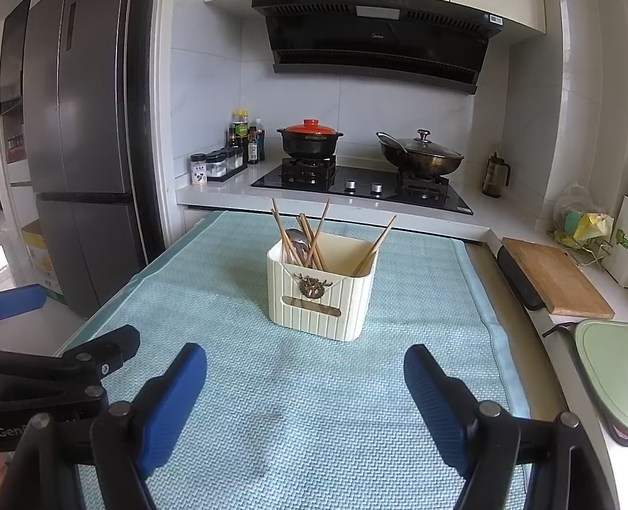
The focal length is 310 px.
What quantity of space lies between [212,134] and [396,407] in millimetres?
1177

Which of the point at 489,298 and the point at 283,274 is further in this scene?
the point at 489,298

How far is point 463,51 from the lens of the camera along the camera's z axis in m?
0.90

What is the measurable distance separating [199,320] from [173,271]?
18.8 cm

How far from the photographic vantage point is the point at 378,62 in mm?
1054

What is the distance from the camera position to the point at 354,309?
449mm

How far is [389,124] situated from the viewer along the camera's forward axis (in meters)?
1.27

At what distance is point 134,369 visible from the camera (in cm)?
38.4

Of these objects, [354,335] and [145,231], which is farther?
[145,231]

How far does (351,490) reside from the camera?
0.26 meters

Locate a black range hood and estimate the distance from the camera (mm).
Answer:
(378, 43), 972 mm

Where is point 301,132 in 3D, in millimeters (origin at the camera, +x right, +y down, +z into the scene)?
(-41, -439, 1029)

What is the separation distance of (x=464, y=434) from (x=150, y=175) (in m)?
1.05

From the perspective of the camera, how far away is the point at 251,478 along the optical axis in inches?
10.52

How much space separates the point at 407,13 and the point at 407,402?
1163mm

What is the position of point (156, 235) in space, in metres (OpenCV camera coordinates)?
(-0.561, -0.072, 0.987)

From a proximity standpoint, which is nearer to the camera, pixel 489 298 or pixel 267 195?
pixel 489 298

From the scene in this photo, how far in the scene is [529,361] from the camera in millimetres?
429
